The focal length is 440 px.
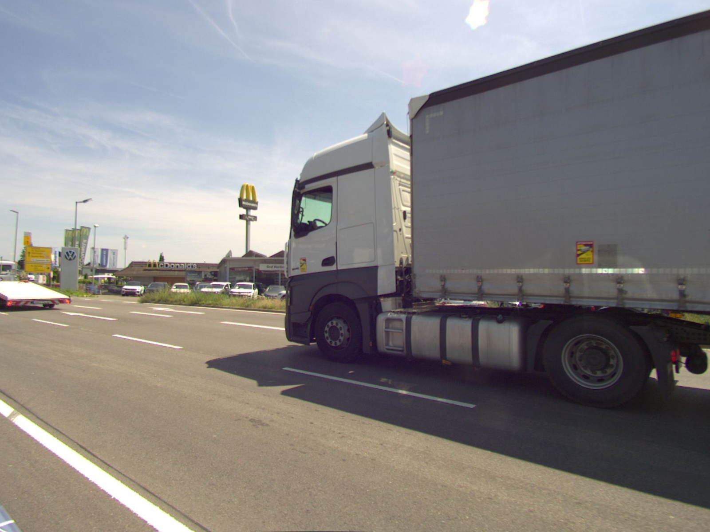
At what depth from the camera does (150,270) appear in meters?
55.2

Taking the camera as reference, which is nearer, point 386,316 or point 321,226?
point 386,316

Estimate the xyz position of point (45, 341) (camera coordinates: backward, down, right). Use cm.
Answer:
(-903, 157, -664)

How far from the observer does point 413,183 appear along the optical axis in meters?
6.47

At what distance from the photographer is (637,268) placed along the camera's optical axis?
485 centimetres

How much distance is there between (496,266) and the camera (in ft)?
18.8

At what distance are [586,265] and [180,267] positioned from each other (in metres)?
57.0

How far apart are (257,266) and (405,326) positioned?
110ft

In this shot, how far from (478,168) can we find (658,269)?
4160mm

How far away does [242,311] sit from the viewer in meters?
17.7

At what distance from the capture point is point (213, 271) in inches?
2002

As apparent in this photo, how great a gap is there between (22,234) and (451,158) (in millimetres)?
46490

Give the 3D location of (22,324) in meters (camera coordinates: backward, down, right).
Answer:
(-12.38, 1.68, -9.82)

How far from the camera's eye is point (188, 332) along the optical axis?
35.9ft

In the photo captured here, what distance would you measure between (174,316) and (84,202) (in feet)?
100

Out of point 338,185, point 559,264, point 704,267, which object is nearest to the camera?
point 704,267

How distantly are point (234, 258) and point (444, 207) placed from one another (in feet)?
107

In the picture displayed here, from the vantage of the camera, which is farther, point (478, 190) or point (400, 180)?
point (478, 190)

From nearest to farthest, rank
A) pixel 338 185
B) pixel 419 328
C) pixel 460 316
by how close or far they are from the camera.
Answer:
pixel 460 316, pixel 419 328, pixel 338 185

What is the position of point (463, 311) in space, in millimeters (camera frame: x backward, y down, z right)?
(-6258, 612, 1484)

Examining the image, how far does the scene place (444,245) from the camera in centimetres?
633

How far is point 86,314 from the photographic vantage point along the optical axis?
15.9m

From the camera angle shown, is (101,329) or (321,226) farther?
(101,329)
